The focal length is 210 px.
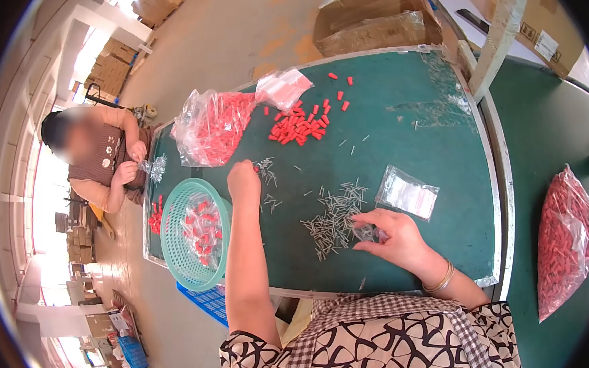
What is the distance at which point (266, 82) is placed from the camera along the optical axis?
1.685ft

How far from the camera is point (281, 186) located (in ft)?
1.55

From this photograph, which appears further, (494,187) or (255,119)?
(255,119)

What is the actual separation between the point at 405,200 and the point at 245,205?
0.30m

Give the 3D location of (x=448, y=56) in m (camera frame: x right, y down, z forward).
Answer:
(0.396, -0.337, 0.350)

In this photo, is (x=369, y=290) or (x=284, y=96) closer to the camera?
(x=369, y=290)

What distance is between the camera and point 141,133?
833mm

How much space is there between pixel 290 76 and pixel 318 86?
0.08m

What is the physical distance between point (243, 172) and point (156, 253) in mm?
577

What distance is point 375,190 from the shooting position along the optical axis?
384 millimetres

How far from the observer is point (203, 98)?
21.17 inches

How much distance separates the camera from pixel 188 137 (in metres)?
0.54

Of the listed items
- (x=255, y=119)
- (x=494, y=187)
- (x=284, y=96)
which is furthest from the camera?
(x=255, y=119)

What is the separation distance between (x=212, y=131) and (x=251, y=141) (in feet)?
0.41

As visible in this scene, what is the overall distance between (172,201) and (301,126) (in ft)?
1.31

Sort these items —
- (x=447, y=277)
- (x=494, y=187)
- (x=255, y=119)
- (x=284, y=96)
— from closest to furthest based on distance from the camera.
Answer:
(x=447, y=277) < (x=494, y=187) < (x=284, y=96) < (x=255, y=119)

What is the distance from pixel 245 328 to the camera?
25.8cm

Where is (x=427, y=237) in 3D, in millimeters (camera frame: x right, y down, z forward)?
(256, 103, 332)

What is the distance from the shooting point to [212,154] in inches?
21.87

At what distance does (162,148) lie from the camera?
73.8cm

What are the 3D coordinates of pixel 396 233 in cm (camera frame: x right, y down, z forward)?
(14.3, 6.9, 26.1)

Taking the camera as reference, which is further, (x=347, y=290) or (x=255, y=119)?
(x=255, y=119)

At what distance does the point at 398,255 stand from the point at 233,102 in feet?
1.78
